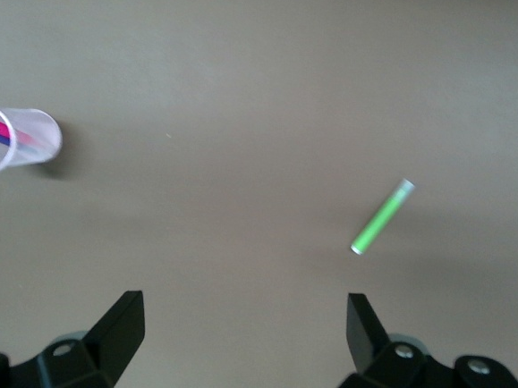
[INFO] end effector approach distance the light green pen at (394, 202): 34 centimetres.
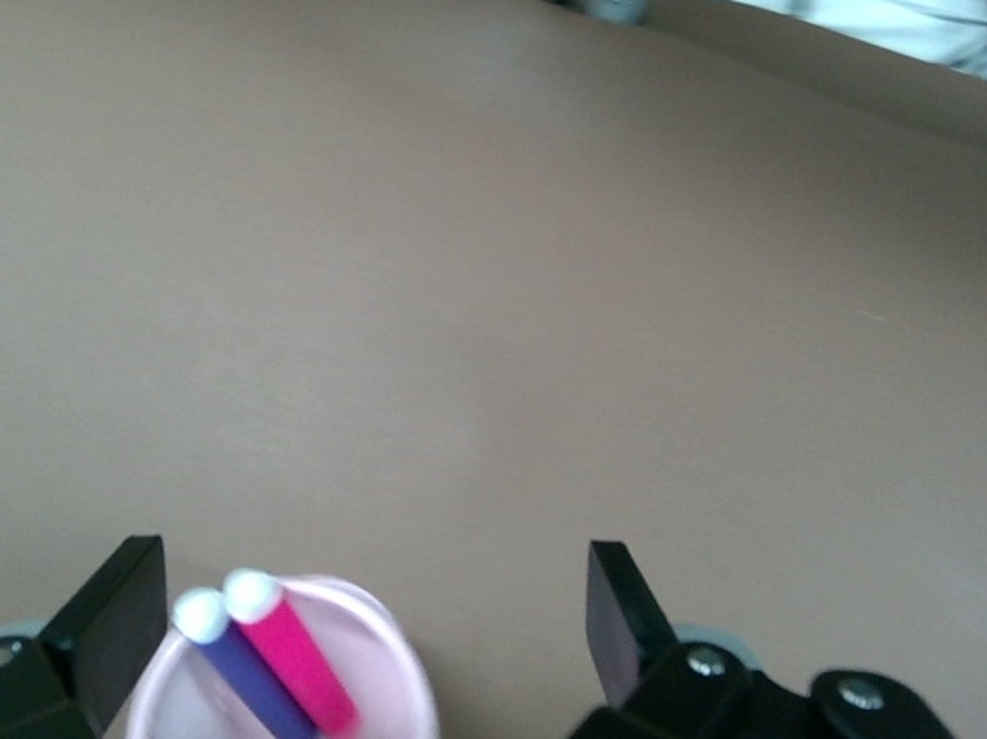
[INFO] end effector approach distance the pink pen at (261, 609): 5 centimetres.
